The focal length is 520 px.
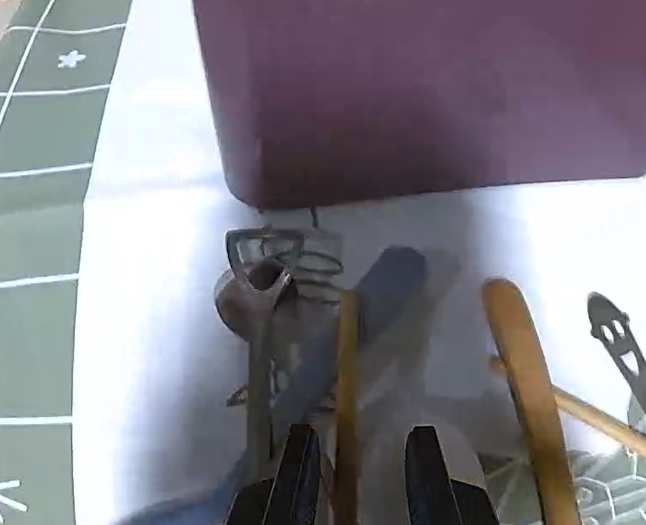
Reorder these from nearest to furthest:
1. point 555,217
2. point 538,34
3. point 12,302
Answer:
point 538,34
point 12,302
point 555,217

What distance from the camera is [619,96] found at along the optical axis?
14.7 cm

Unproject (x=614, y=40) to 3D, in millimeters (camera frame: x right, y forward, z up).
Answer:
(83, 126, 67)

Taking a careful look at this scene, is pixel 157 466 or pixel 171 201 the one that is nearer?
pixel 157 466

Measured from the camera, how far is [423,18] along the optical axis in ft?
0.38

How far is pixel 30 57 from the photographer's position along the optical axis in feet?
0.70

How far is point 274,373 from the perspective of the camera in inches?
5.85

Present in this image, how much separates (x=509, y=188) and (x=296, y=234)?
0.267ft

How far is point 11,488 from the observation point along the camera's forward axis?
0.12m

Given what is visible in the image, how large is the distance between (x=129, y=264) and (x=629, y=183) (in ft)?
0.65

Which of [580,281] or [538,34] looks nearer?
[538,34]

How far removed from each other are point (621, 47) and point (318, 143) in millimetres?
96

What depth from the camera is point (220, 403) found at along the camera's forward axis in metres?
0.14

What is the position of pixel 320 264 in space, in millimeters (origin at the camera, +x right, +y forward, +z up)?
(-1, 168, -1)

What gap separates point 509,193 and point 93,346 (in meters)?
0.15

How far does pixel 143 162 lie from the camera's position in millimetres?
186

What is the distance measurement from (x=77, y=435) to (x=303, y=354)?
7.2 cm

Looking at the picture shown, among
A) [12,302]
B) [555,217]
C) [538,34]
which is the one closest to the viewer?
[538,34]

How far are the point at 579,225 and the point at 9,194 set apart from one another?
21.7 centimetres

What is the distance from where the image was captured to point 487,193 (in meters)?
0.18

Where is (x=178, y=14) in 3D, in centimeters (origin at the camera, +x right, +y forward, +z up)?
(-7.3, 23.5, 12.4)

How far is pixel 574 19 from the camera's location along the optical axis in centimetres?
11.9

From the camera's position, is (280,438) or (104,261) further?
(104,261)
